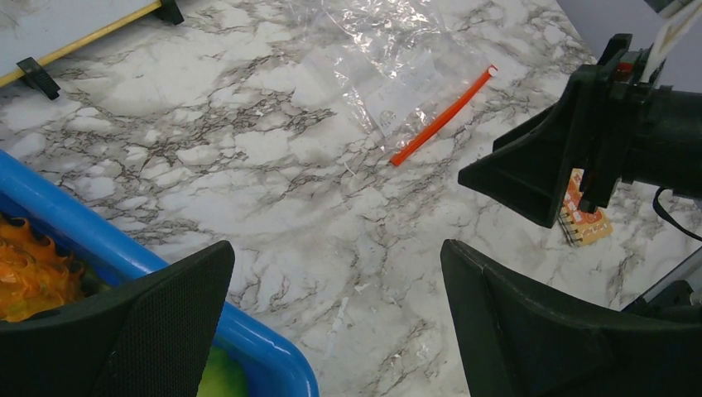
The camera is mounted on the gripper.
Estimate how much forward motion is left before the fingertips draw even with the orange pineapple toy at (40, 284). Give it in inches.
0.6 inches
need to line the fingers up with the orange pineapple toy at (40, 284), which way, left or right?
Left
